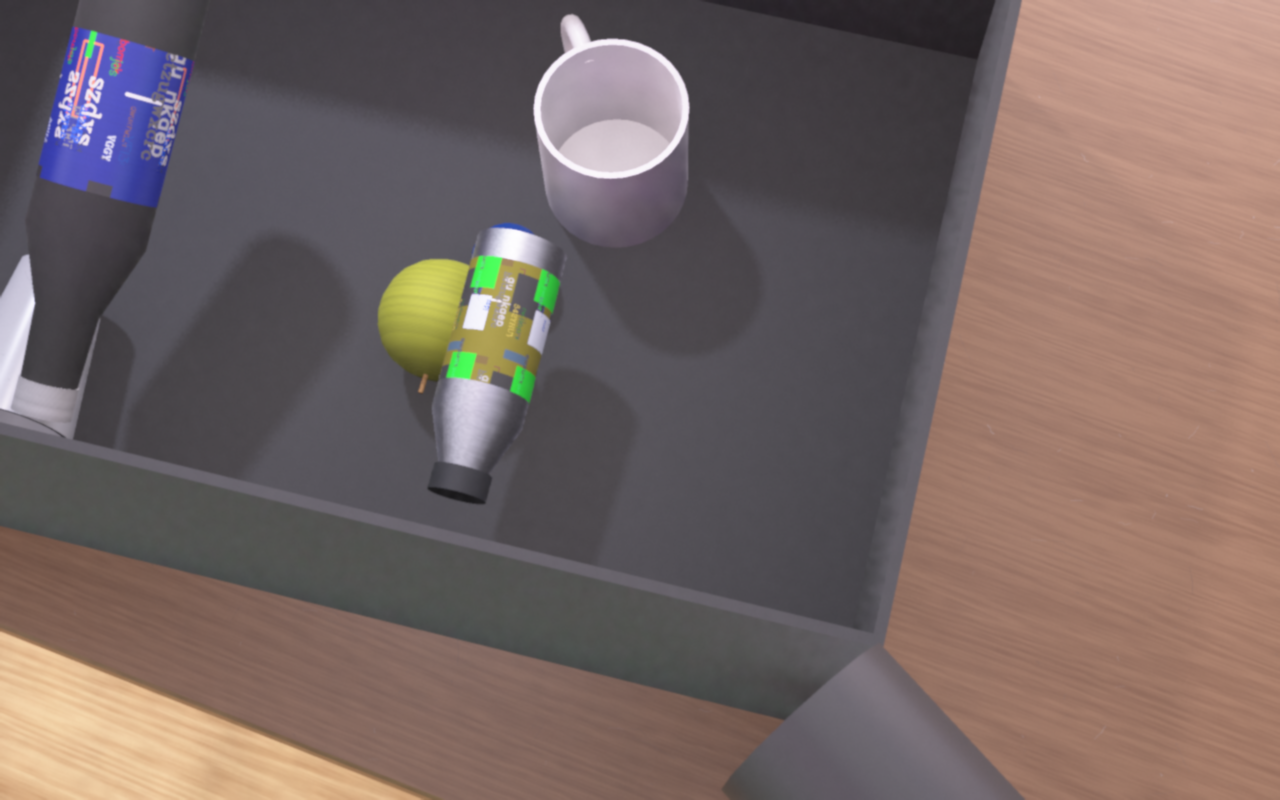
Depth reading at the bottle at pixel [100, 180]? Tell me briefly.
36.6 in.
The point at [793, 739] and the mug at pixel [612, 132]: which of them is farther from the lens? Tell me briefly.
That's the mug at pixel [612, 132].
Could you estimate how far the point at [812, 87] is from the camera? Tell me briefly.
Approximately 43.2 in.
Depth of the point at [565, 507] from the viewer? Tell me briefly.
Roughly 40.1 in from the viewpoint.
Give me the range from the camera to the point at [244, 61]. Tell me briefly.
I'd estimate 43.6 in.
